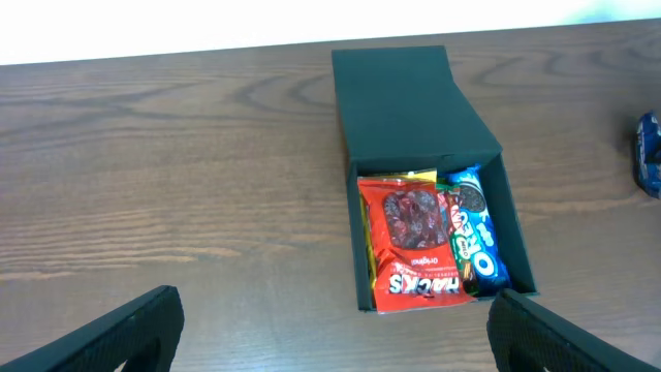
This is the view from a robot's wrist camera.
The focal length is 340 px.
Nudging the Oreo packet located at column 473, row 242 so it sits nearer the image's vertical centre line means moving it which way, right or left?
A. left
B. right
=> A
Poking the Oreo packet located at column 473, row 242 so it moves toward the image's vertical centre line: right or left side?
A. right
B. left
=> A
